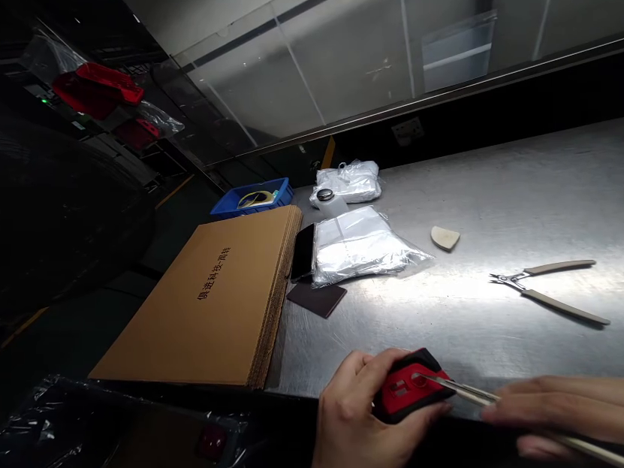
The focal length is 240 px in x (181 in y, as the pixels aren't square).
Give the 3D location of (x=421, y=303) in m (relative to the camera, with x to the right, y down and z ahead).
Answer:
(0.171, 0.142, 0.372)

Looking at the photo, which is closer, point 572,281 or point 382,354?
point 382,354

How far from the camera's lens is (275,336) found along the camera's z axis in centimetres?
41.6

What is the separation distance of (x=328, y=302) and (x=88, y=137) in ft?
12.724

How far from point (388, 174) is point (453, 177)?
165 mm

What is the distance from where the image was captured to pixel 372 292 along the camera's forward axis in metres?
0.414

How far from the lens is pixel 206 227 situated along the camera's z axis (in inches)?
29.07

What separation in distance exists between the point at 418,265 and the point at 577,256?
0.718ft

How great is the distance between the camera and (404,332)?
1.150 feet

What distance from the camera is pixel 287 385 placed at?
0.357 meters

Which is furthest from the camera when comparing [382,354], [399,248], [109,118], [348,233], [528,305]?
[109,118]

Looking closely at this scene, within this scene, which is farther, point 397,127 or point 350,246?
point 397,127

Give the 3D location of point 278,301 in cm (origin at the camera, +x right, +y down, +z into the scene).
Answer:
(-6.3, 16.8, 45.4)

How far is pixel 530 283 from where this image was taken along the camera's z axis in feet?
1.115

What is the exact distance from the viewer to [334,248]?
0.480 m

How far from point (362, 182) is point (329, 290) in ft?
1.184

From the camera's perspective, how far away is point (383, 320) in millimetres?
374

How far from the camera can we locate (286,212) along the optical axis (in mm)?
620

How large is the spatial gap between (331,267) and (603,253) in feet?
1.324

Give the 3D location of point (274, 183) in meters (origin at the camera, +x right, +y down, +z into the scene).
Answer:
(-0.121, -0.221, 0.766)

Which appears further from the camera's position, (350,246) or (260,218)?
(260,218)

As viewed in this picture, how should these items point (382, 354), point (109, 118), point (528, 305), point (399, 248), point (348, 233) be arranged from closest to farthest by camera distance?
point (382, 354) < point (528, 305) < point (399, 248) < point (348, 233) < point (109, 118)

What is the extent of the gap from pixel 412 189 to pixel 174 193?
142.82 inches
